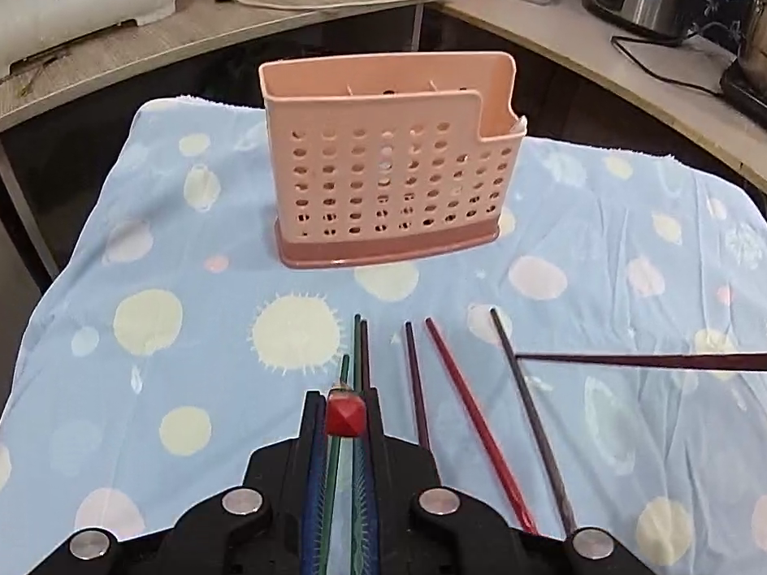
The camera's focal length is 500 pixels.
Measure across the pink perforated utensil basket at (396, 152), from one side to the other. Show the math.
True size ~ 15.8 cm
Edges: (388, 54), (406, 259)
Size in the image = sqrt((406 - 388)**2 + (259 - 54)**2) = 206 px
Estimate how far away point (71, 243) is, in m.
0.804
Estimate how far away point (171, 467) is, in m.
0.272
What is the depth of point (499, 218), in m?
0.421
